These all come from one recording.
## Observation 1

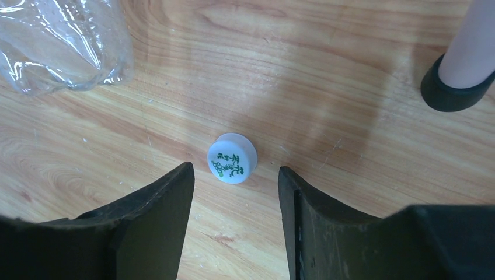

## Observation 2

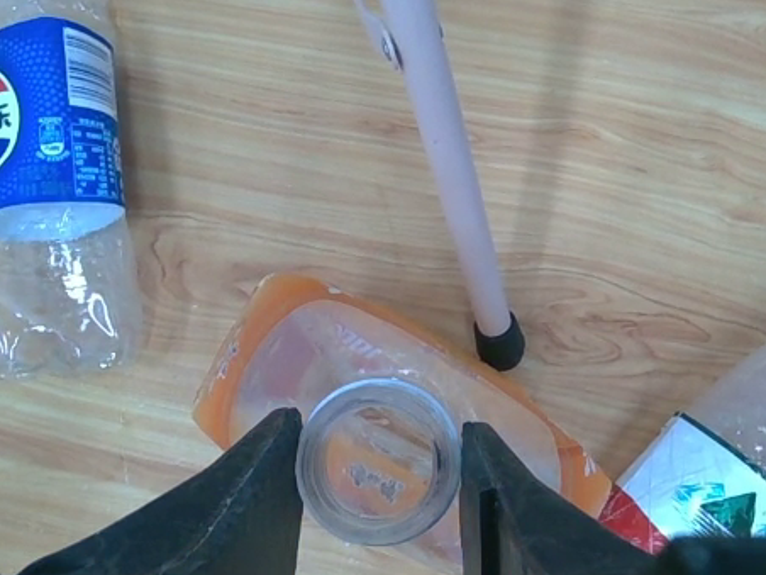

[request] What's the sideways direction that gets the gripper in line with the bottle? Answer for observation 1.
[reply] left
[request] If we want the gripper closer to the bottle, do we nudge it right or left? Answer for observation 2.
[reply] left
